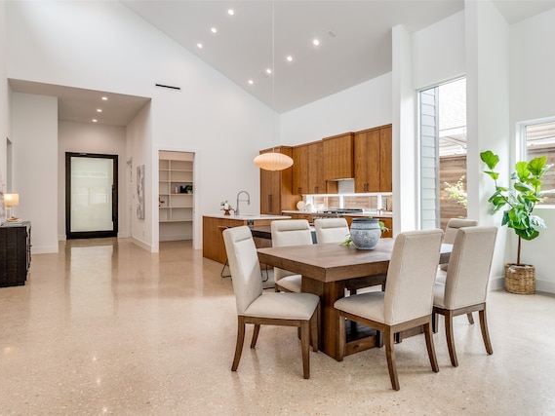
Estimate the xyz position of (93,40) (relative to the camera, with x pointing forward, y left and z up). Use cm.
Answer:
(747, 366, 334)

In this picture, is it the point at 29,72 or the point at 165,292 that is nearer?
the point at 165,292

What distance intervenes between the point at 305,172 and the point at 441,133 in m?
3.34

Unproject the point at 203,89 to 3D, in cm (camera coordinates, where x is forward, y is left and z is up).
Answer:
(872, 173, 279)

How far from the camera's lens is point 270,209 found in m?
8.99

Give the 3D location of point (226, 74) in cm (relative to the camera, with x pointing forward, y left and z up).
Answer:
(889, 121, 320)

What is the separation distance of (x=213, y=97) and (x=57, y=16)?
3.31 metres

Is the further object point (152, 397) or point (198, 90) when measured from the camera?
point (198, 90)

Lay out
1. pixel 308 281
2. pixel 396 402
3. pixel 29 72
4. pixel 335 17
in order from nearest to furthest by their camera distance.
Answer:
pixel 396 402
pixel 308 281
pixel 335 17
pixel 29 72

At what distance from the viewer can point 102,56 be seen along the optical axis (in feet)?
24.9

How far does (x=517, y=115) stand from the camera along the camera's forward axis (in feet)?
15.6

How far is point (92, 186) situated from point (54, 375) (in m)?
9.45

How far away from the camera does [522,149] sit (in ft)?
15.8

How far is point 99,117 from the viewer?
32.5ft

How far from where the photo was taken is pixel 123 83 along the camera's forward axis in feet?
25.5

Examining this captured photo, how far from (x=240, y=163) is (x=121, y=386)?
7285 mm

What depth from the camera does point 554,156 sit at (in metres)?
4.54

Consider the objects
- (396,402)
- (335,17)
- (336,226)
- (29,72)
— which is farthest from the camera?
(29,72)

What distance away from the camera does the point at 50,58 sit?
714 cm

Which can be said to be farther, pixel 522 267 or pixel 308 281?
pixel 522 267

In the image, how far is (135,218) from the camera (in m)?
10.1

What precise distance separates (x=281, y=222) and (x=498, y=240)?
3.07m

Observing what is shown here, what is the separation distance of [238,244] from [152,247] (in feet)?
20.4
